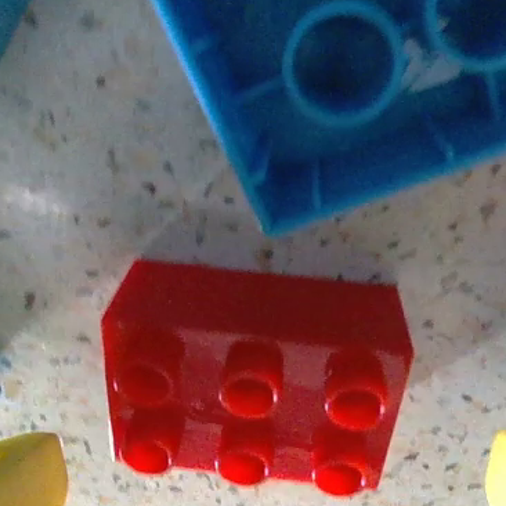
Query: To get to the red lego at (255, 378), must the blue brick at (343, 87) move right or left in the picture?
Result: left
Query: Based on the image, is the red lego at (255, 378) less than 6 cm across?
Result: yep
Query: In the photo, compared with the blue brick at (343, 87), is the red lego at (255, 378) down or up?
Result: down
